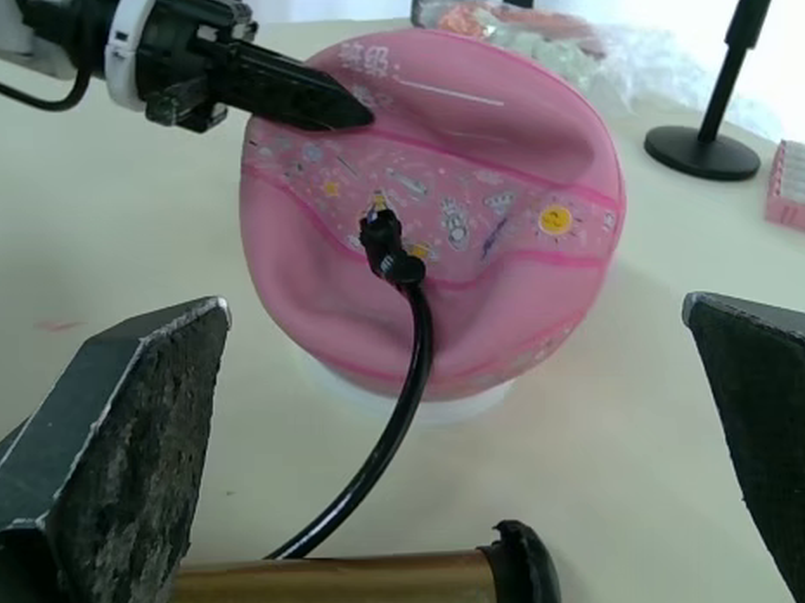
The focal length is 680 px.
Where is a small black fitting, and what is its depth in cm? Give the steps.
Pixel: (525, 581)
Opposite edges: (497, 600), (559, 595)
Size in the image = sqrt((559 - 497)^2 + (600 - 595)^2) = 62 px
Real size: about 2.1 cm
Depth = focal length * real size / size in the image = 680 * 2.1 / 62 = 23.0 cm
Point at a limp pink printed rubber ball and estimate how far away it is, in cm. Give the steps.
Pixel: (490, 158)
Opposite edges: (241, 214), (624, 214)
Size in the image = 624 - 241 = 383 px
Real size: about 17.1 cm
Depth = focal length * real size / size in the image = 680 * 17.1 / 383 = 30.4 cm
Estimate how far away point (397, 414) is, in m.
0.245
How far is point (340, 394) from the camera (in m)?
0.331
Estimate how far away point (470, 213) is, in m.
0.309
